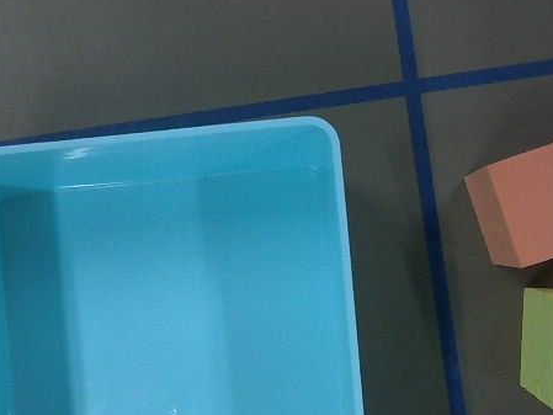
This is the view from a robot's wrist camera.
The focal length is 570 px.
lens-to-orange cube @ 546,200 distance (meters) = 0.309
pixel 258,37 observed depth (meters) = 0.387
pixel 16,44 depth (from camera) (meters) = 0.402
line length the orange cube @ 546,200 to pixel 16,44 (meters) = 0.353
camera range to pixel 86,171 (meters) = 0.347
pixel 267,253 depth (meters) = 0.376
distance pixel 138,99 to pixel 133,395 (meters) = 0.197
